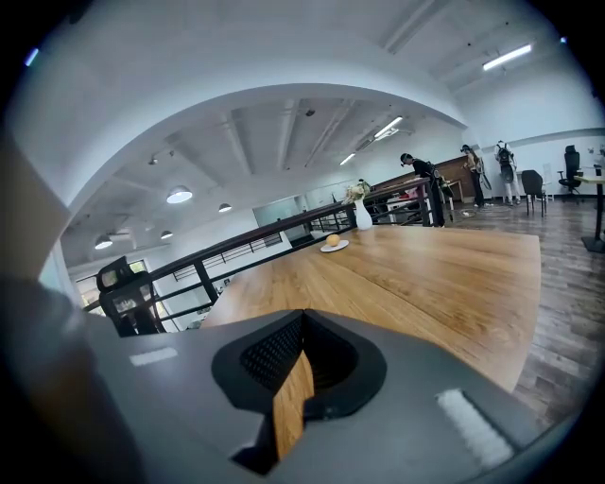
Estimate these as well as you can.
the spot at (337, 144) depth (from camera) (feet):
16.5
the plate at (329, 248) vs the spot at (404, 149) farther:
spot at (404, 149)
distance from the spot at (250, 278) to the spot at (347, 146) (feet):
21.7
